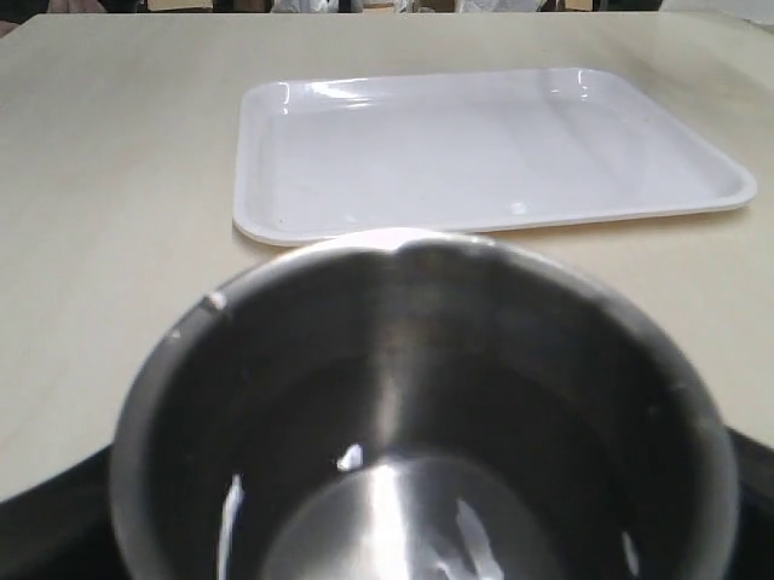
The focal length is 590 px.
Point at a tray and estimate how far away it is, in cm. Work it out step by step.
Pixel: (472, 151)
Edge pixels: (238, 166), (700, 137)
Apparent size = sqrt((700 - 238)^2 + (166 - 137)^2) = 463 px
Physical size: about 26.5 cm
Distance from the camera = focal length * physical size / apparent size = 590 * 26.5 / 463 = 33.8 cm
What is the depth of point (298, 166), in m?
0.335
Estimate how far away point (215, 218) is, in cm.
29.1
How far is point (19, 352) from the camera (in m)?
0.216
